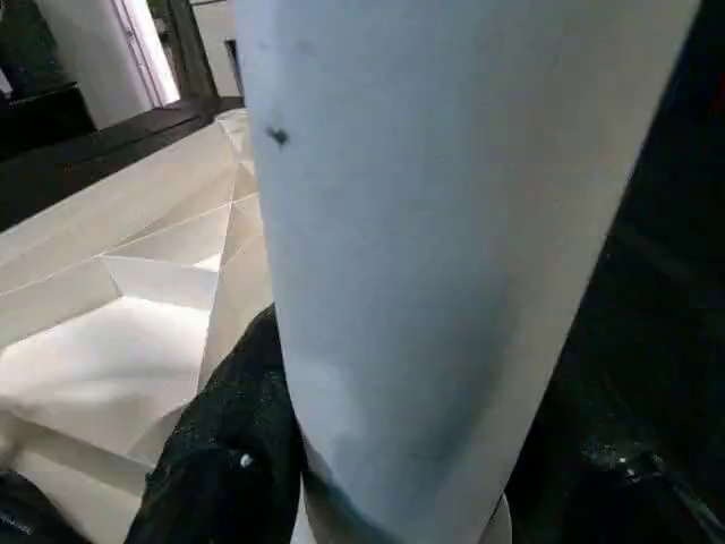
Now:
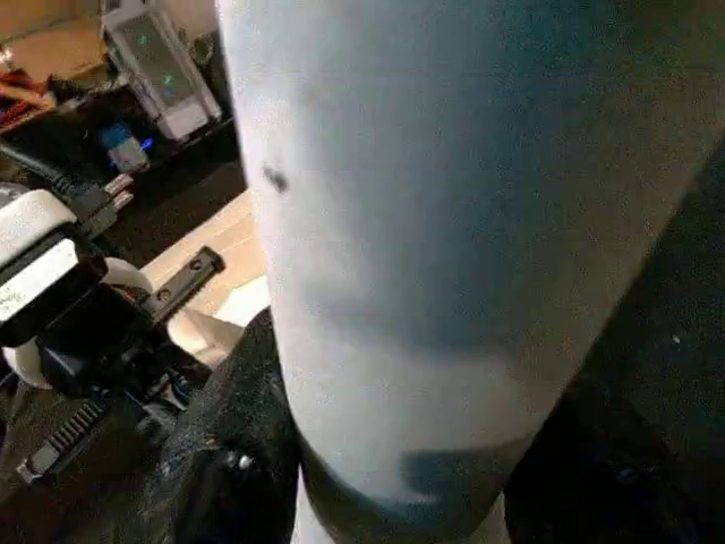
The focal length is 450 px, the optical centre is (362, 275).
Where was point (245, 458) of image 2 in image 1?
on the gripper
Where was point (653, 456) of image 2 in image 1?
on the gripper
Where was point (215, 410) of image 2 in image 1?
on the gripper
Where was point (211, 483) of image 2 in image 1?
on the gripper
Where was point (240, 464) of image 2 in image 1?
on the gripper
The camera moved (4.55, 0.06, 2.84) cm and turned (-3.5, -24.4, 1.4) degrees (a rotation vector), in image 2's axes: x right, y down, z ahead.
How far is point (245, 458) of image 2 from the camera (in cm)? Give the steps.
Match in image 1: it moves with the camera, so can't triangulate
Estimated depth ≈ 6.9 cm
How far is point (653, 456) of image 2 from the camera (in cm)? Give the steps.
Match in image 1: it moves with the camera, so can't triangulate
Estimated depth ≈ 6.9 cm
